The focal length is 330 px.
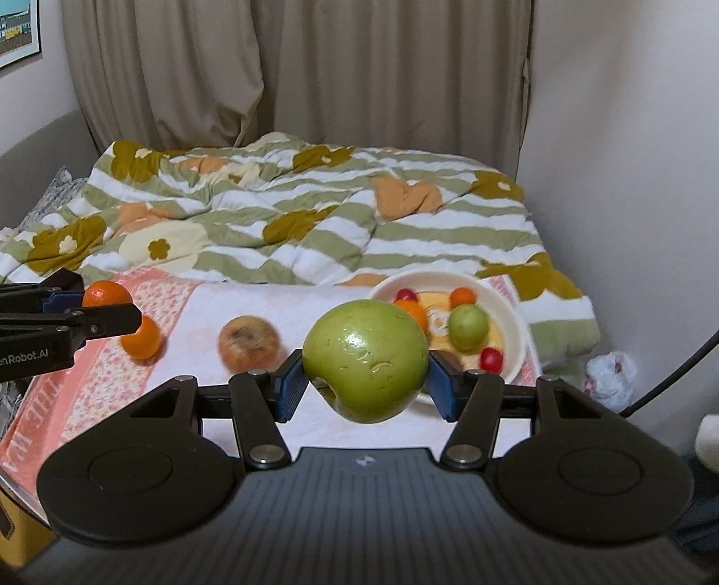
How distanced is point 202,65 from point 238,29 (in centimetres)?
21.6

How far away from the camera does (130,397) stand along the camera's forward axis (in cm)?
31.7

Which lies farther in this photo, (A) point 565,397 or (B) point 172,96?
(B) point 172,96

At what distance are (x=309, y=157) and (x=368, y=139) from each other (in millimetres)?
357

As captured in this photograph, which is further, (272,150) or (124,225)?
(272,150)

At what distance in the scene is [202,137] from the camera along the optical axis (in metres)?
1.297

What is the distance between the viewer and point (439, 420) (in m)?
0.322

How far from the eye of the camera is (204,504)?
4.0 cm

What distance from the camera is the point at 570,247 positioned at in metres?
0.923

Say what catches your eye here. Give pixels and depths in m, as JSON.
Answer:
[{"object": "green apple", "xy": [365, 360], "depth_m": 0.111}, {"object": "crowded bowl", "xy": [517, 324], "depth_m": 0.378}]

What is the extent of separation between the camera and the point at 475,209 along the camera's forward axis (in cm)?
95.7

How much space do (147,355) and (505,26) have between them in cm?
153.3

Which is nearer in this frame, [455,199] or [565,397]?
[565,397]

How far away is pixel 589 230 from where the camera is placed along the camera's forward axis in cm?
81.5

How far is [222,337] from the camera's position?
32.8cm

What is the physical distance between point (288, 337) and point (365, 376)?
30.8cm

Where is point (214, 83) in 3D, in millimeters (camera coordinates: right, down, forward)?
(-613, -795, 1116)

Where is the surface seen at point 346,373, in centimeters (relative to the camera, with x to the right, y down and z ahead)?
(-0.6, 3.3, 11.1)
